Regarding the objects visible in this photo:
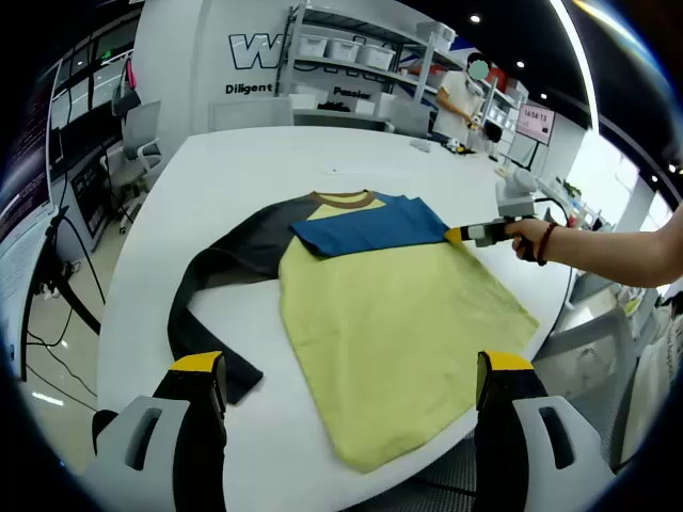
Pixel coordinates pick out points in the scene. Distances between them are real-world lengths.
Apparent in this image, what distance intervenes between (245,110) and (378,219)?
0.957 m

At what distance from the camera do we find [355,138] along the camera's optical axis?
909 millimetres

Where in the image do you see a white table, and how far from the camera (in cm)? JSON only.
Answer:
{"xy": [235, 171], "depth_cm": 48.5}

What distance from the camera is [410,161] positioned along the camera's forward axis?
0.776m

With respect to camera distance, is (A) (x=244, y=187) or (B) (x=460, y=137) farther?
(B) (x=460, y=137)

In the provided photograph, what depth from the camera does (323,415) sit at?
16.5cm

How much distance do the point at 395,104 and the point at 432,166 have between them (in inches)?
73.74

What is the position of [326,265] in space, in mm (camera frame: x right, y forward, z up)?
(-28, 303, -12)

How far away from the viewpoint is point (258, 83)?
1.806 meters

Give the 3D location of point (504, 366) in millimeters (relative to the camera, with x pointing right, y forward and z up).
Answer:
(70, 74, -49)

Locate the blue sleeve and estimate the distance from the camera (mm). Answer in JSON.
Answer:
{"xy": [374, 226], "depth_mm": 385}

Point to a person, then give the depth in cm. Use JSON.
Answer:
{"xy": [462, 101], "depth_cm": 134.7}

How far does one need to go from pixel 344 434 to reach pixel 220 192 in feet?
1.513

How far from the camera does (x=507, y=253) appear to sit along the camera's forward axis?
1.409ft

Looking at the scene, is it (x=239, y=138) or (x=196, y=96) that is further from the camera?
(x=196, y=96)

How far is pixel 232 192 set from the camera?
409mm

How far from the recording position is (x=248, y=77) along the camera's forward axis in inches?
66.63

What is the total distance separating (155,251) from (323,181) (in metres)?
0.381

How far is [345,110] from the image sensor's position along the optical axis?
6.477ft

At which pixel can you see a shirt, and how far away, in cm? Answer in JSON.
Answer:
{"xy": [396, 321], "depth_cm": 25.5}

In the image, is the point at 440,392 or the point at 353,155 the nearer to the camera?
the point at 440,392
